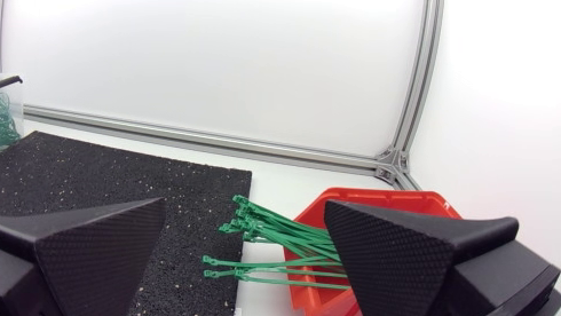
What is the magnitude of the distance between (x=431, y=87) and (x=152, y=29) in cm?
68.0

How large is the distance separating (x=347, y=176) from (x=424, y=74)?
12.40 inches

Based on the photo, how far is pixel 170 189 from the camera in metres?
0.422

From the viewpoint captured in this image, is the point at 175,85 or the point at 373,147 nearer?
the point at 175,85

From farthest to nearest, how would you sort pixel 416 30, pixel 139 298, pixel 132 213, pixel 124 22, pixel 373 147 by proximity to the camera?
pixel 373 147 → pixel 416 30 → pixel 124 22 → pixel 139 298 → pixel 132 213

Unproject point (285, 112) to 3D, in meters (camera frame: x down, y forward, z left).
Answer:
(-0.107, 0.615, -0.013)

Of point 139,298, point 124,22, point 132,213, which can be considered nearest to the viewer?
point 132,213

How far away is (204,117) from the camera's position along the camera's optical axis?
0.612 meters

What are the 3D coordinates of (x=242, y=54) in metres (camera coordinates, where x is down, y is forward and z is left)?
(-0.233, 0.550, 0.083)

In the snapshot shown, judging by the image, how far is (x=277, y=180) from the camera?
55.1cm

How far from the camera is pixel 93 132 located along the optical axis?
560mm

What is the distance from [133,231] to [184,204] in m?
0.346

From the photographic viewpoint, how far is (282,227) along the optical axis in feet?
0.983

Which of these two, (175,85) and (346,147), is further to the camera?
(346,147)

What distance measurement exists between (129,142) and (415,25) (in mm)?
766

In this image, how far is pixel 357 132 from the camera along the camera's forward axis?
64.4 cm

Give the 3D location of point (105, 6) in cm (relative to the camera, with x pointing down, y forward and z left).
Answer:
(-37.9, 46.1, 42.9)

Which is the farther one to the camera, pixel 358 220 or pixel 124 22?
pixel 124 22

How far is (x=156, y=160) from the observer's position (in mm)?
492

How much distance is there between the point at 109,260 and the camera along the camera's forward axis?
0.058 meters

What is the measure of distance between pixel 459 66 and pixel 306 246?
472 mm

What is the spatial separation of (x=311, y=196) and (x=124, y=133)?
0.480m

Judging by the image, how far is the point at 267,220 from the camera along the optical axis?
0.303 m
